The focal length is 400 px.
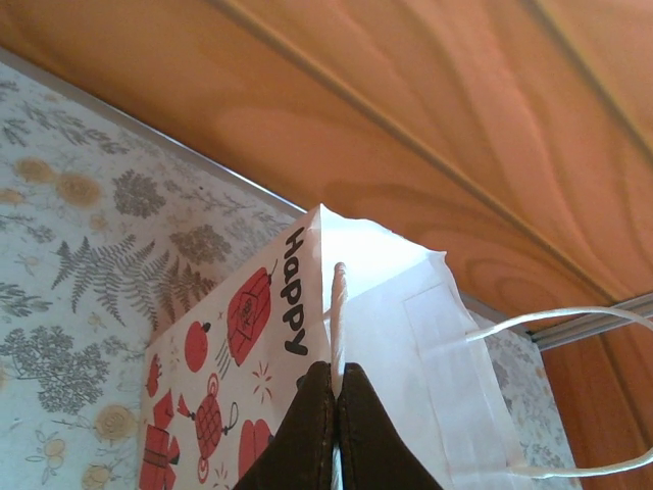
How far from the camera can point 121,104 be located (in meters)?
0.501

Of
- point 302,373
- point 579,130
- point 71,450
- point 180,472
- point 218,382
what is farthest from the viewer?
point 579,130

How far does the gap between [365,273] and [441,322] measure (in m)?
0.060

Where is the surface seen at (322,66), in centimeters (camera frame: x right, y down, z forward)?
(-0.5, -20.8, 46.7)

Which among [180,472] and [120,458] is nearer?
[180,472]

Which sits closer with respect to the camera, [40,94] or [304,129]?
[40,94]

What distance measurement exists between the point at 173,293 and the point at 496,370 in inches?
24.58

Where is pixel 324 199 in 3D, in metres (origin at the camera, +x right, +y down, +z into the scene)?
(-0.003, -0.071, 0.636)

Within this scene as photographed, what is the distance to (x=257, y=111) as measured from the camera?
1.681 feet

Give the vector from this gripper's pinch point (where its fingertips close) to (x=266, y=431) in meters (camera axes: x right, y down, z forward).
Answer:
(-0.030, 0.055, 0.091)

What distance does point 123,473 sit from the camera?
31.5 cm

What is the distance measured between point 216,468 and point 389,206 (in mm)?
493

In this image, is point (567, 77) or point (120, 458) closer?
point (120, 458)

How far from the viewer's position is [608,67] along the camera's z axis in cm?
46.3

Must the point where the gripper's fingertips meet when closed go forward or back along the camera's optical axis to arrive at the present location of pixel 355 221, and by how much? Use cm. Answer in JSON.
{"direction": "forward", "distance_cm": 12.0}

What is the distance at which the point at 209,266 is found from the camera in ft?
1.510

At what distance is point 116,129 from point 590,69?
56.4 cm

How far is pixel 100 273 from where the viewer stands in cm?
37.8

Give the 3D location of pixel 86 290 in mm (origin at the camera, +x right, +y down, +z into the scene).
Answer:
(-221, 43, 363)

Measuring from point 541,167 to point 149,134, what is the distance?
550 millimetres

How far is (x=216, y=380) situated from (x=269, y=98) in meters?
0.369

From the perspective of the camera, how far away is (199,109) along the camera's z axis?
509mm

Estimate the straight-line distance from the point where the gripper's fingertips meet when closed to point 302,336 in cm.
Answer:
8.0

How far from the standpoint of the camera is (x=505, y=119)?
52.3cm

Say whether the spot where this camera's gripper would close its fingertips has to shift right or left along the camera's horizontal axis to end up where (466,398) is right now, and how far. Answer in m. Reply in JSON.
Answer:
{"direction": "right", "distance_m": 0.085}

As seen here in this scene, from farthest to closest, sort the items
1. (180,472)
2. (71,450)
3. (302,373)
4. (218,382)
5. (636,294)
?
(636,294) > (71,450) > (180,472) > (218,382) > (302,373)

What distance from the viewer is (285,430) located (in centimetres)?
6.2
